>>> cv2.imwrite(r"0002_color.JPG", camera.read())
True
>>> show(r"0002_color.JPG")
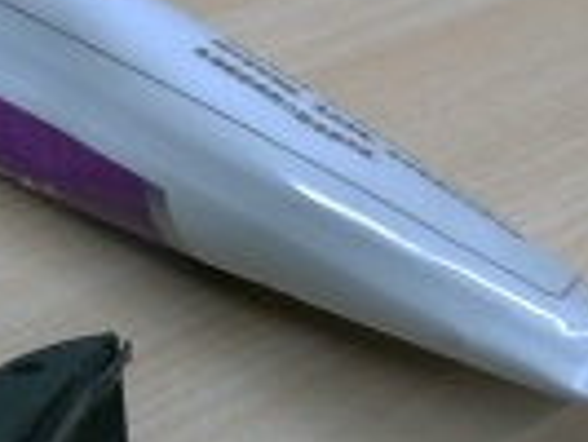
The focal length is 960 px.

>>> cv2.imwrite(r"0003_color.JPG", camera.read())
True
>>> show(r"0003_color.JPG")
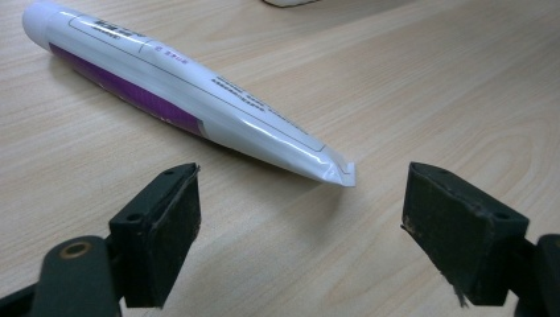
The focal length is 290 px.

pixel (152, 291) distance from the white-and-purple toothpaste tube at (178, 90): 4.0 in.
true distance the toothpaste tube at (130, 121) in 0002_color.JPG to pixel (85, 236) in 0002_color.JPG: 1.0 in.
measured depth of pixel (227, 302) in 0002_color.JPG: 6.0 in.
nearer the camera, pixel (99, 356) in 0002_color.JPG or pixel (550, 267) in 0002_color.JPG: Pixel (99, 356) in 0002_color.JPG.
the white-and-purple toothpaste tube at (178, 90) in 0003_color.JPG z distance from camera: 5.6 in.
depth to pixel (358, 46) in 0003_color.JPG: 8.8 in.
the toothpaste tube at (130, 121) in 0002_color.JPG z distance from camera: 5.6 in.
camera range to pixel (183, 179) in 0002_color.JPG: 5.5 in.
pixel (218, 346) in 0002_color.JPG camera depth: 5.8 in.
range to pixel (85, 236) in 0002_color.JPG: 6.3 in.
